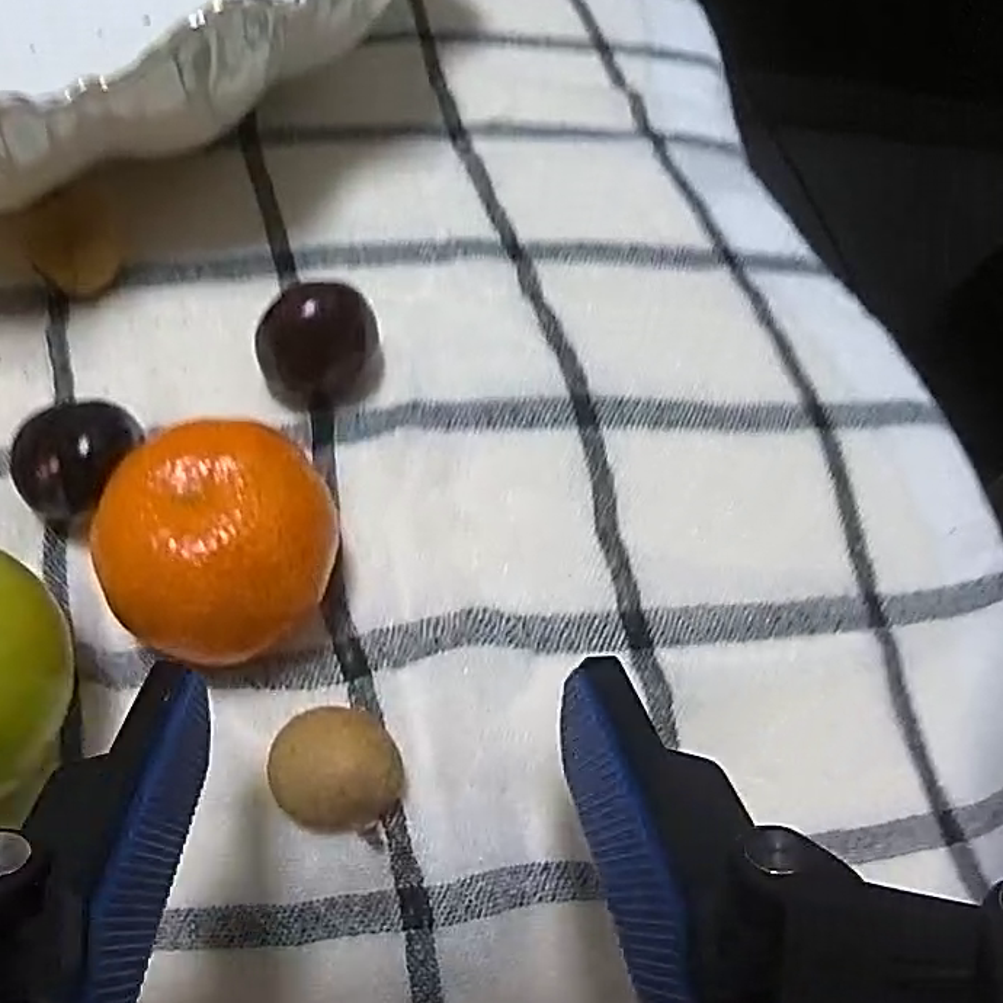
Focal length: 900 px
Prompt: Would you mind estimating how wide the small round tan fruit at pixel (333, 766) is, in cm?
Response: Looks like 2.4 cm.

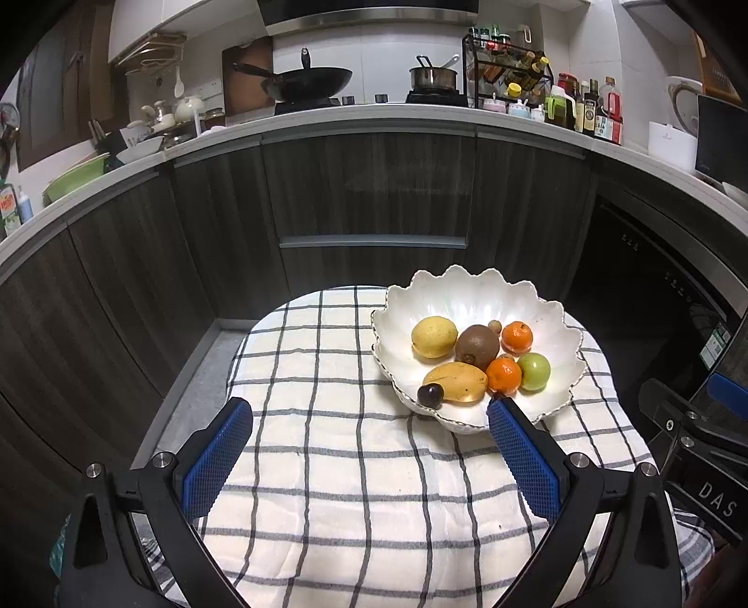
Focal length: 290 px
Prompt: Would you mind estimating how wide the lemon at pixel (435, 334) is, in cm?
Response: Looks like 6.0 cm.

